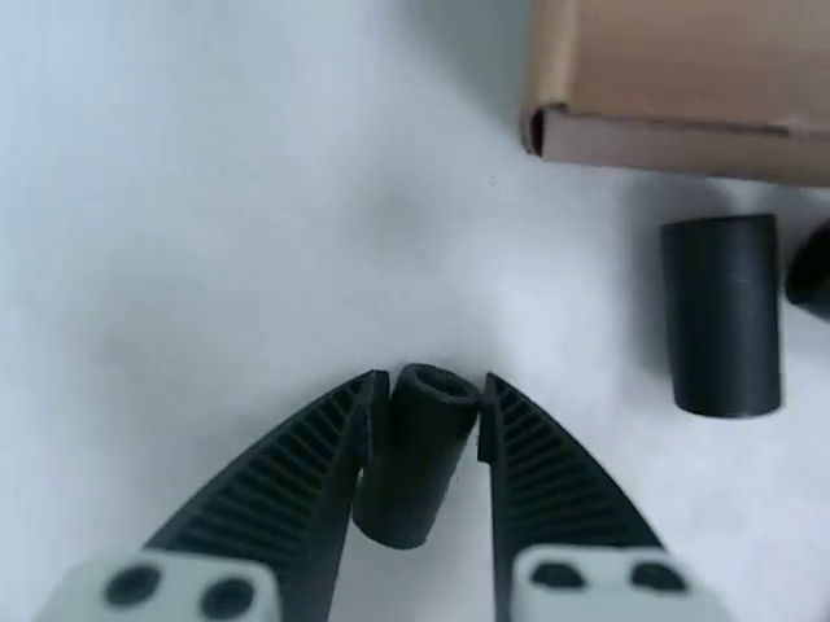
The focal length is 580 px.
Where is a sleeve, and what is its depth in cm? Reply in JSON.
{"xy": [413, 461], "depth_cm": 12.8}
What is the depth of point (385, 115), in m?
0.124
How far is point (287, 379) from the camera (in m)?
0.139
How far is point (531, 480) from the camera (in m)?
0.097
